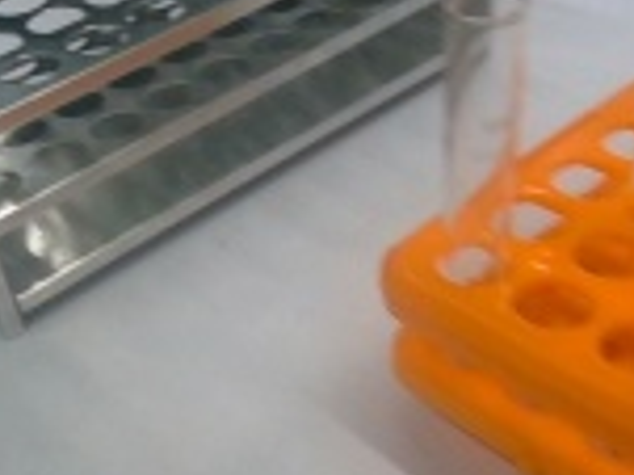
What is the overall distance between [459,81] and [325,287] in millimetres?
121

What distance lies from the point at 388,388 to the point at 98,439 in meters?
0.083

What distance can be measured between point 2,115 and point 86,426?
0.298ft

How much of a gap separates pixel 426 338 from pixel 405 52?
180 mm

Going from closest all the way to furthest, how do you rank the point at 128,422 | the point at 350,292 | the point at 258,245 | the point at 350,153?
the point at 128,422 < the point at 350,292 < the point at 258,245 < the point at 350,153

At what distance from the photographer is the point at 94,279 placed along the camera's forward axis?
1.007ft

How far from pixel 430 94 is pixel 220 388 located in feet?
0.571

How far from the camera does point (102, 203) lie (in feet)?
0.972

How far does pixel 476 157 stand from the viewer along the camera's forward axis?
7.69 inches

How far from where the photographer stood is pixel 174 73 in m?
0.311

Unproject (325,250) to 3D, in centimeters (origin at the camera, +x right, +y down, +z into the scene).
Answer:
(0.2, 0.5, 31.0)

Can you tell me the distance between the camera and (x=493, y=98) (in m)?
0.186

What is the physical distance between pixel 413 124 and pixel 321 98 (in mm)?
41

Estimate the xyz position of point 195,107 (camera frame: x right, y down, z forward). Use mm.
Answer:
(-41, -43, 306)

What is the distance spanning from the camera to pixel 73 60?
0.273 meters

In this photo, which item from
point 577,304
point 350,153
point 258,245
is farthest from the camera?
point 350,153

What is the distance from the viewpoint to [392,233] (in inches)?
12.35

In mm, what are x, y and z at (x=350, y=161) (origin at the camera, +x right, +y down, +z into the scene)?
(12, -28, 351)

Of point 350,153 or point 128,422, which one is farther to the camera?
point 350,153

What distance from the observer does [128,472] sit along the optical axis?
0.785ft

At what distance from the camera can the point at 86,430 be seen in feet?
0.828

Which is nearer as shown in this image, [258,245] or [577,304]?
[577,304]

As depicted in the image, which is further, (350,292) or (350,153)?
(350,153)
